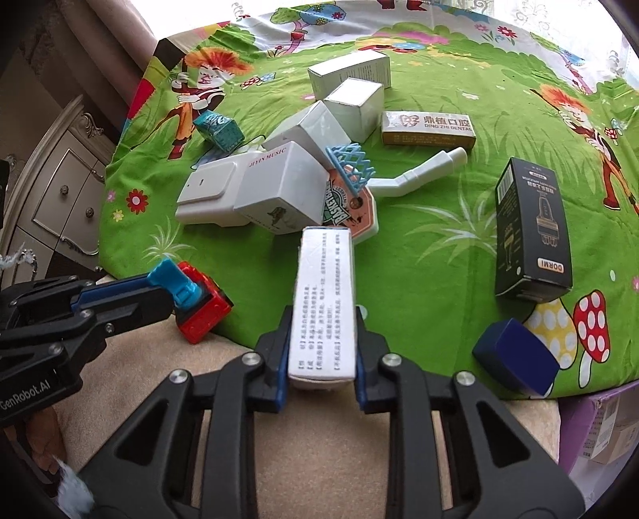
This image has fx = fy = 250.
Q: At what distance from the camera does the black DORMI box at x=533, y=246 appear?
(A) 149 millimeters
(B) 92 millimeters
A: B
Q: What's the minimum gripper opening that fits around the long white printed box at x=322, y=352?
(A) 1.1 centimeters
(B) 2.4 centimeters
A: B
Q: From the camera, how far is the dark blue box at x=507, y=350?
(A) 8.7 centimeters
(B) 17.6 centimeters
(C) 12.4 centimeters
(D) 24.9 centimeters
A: A
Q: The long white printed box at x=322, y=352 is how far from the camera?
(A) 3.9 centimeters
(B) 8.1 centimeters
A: B
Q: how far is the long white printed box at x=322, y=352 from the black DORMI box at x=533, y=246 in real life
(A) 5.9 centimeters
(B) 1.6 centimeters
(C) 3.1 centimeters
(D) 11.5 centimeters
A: D
